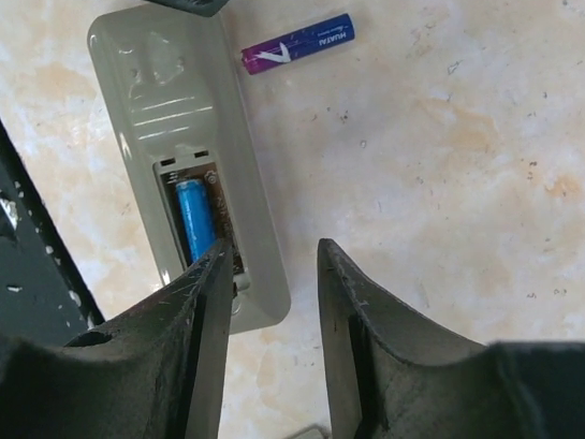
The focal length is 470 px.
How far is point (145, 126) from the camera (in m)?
0.166
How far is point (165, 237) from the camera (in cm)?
17.6
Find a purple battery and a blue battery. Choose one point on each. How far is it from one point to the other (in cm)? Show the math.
Purple battery: at (323, 35), depth ≈ 17.3 cm
Blue battery: at (191, 189), depth ≈ 17.3 cm
Difference across the image ≈ 7.5 cm
Depth difference = 17.3 − 17.3 = 0.0 cm
Distance = √(difference across the image² + depth difference²) = √(7.5² + 0.0²) = 7.5 cm
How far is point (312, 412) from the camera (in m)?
0.219
